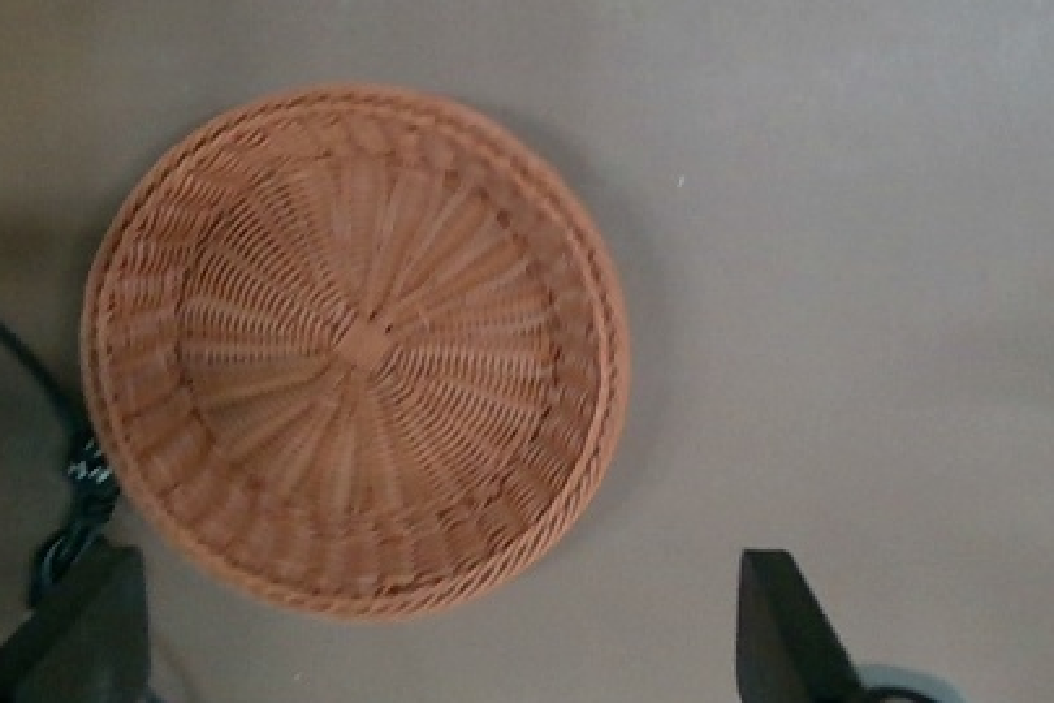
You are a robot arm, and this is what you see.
(1) Estimate the round brown wicker basket's real width, not how big it looks in the image.
Solution: About 11.4 inches
